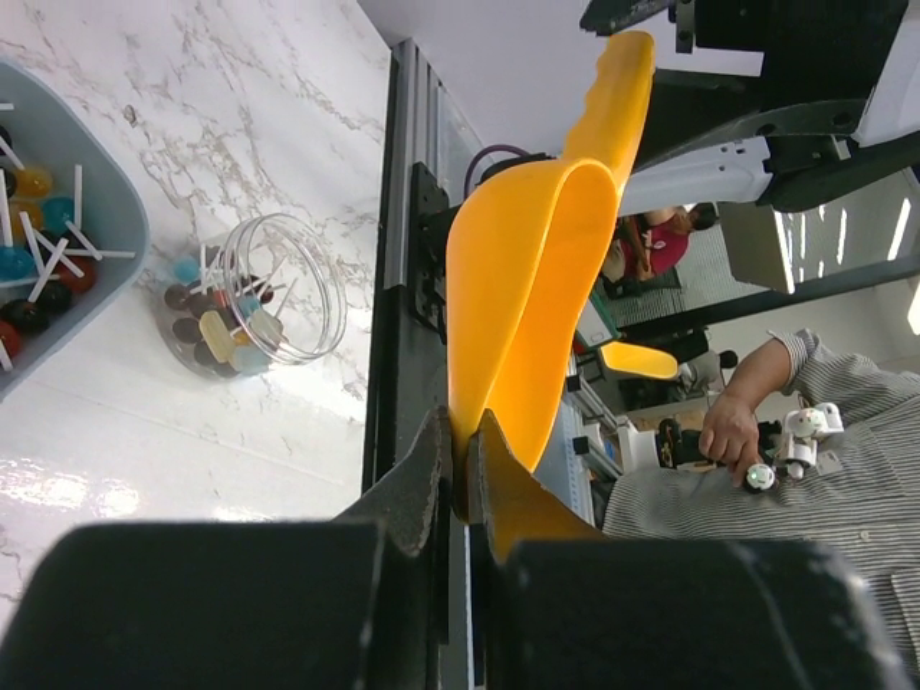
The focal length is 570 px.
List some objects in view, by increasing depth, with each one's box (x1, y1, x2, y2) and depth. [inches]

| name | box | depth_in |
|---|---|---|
| gray plastic bin | [0, 60, 150, 401] | 9.2 |
| lollipop | [56, 256, 96, 295] | 9.7 |
| clear glass jar | [157, 214, 346, 380] | 13.2 |

